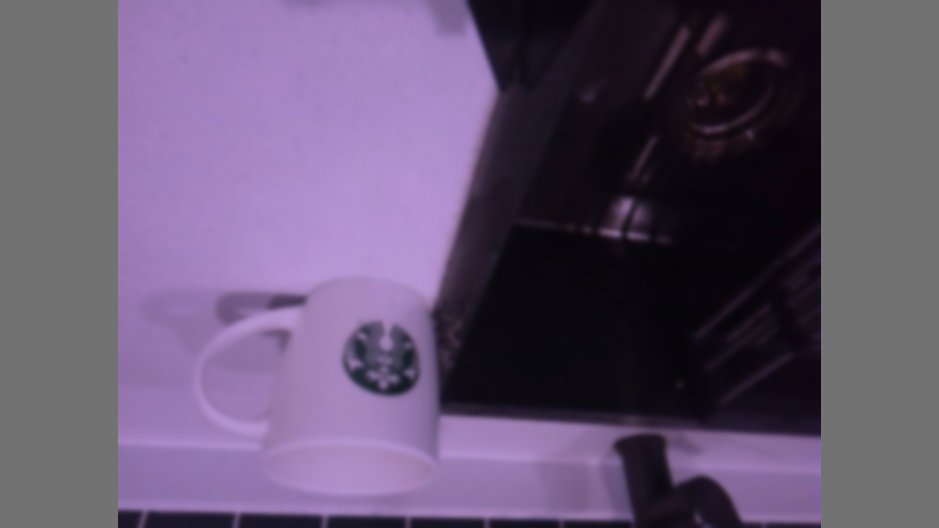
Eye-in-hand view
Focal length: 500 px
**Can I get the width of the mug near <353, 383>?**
11 cm

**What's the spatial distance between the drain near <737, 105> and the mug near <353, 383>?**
42 cm

